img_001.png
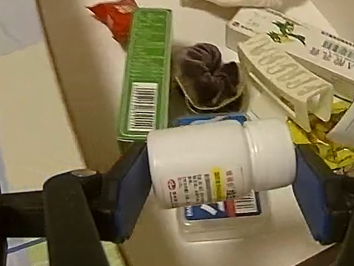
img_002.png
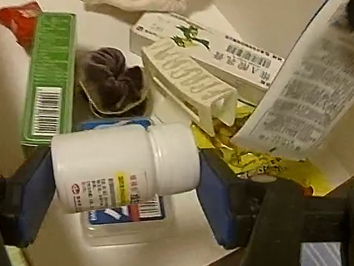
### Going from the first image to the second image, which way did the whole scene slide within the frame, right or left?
left

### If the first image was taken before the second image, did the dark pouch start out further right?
yes

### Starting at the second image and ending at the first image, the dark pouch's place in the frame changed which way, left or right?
right

